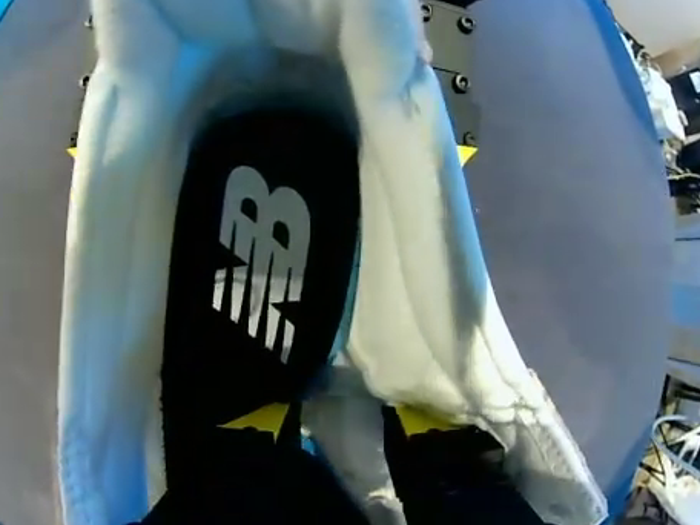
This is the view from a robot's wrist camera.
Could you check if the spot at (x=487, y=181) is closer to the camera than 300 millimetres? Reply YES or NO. YES
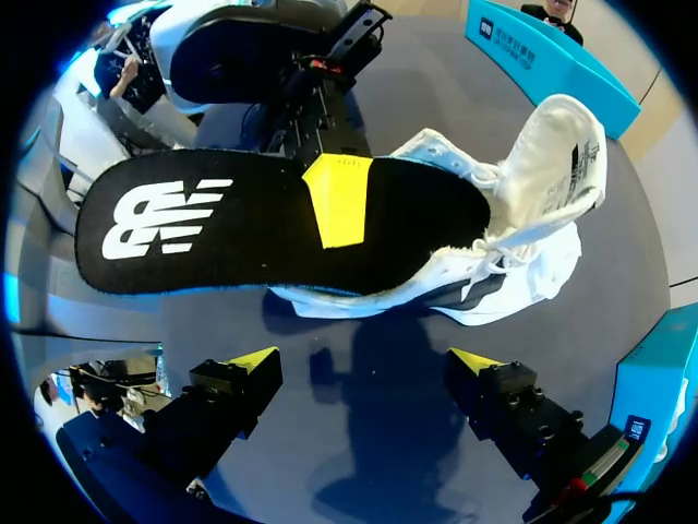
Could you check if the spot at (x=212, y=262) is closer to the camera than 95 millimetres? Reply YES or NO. YES
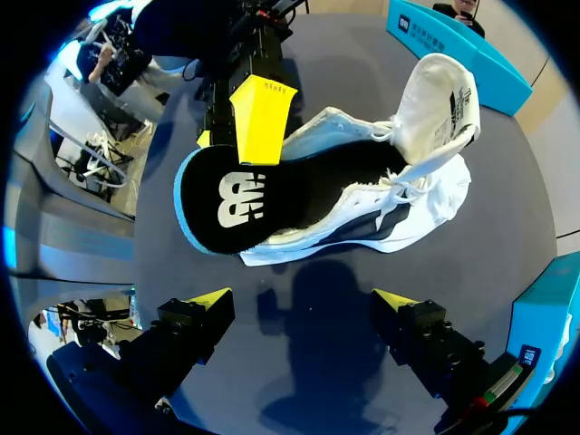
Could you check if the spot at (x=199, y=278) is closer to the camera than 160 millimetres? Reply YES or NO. NO
